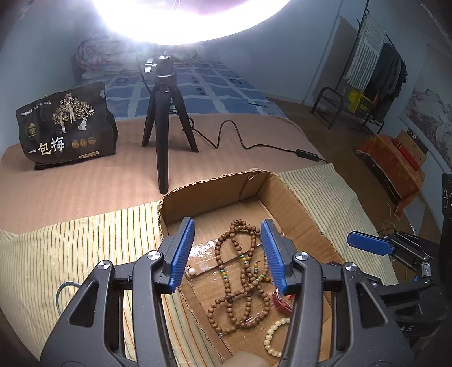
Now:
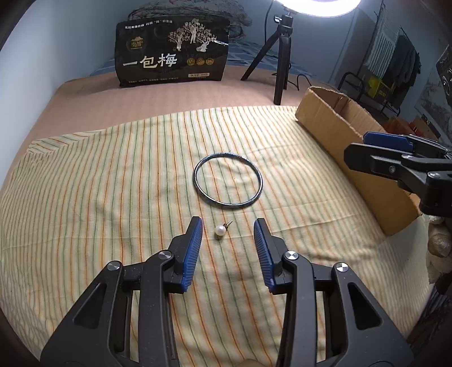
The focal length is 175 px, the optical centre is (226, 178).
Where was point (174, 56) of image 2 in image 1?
[62, 140]
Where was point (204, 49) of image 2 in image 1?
[84, 127]
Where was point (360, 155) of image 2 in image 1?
moved
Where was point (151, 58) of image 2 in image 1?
[45, 145]
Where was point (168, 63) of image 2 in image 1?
[59, 147]
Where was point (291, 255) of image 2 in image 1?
on the gripper
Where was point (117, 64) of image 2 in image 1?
[25, 152]
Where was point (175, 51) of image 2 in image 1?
[61, 133]
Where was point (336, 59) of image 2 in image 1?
[314, 74]
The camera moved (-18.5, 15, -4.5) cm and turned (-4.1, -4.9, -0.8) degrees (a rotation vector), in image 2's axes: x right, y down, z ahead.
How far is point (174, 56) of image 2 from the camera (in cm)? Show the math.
Match in image 1: (62, 140)
Lens distortion: too large to triangulate
Depth ≈ 27.5 cm
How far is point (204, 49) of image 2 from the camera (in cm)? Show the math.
Match in image 1: (84, 127)
Lens distortion: too large to triangulate
Depth ≈ 28.0 cm
